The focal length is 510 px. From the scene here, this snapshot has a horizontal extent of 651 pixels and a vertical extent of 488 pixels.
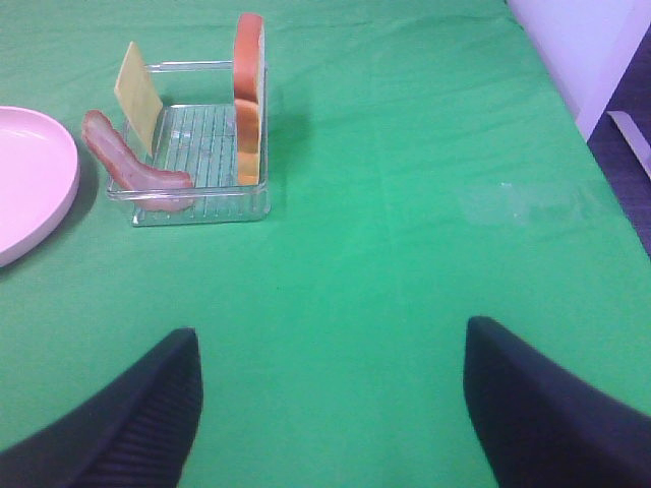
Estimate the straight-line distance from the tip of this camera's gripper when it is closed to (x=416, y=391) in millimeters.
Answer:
262

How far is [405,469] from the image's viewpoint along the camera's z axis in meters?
0.326

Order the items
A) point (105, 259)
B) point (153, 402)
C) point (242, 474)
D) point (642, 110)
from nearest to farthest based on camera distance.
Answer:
point (153, 402), point (242, 474), point (105, 259), point (642, 110)

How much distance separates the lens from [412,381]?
0.364m

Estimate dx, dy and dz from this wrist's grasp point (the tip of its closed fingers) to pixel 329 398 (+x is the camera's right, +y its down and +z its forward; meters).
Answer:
(0.002, 0.089, 0.235)

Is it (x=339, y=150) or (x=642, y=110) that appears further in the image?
(x=642, y=110)

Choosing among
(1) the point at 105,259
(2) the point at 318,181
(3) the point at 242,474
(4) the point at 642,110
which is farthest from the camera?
(4) the point at 642,110

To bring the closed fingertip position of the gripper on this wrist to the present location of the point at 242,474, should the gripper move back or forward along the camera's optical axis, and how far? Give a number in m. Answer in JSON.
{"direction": "forward", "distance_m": 0.204}

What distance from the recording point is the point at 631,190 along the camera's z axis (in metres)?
1.422

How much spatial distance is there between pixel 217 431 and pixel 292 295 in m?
0.115

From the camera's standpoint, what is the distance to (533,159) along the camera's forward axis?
1.691 ft

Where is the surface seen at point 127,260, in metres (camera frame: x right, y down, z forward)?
(-0.166, 0.029, 0.429)

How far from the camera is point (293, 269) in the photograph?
425 millimetres

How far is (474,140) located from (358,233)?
0.583 feet

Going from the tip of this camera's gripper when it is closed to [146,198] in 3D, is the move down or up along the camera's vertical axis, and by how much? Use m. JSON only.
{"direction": "up", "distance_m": 0.055}

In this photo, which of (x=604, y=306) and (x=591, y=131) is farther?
(x=591, y=131)

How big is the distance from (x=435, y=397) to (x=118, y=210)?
1.038 ft

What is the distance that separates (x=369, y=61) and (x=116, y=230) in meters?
0.357

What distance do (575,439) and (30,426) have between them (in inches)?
14.62

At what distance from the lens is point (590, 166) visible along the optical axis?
508mm

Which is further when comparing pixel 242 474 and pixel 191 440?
pixel 242 474

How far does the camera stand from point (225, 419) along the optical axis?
0.346 m

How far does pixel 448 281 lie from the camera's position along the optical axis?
1.376ft

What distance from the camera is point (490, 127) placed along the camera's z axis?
545 millimetres

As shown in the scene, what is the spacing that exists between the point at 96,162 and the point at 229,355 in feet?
0.840

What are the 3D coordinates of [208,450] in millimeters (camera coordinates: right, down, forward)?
(-76, 146, 333)

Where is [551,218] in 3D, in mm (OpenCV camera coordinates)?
(205, -7, 464)
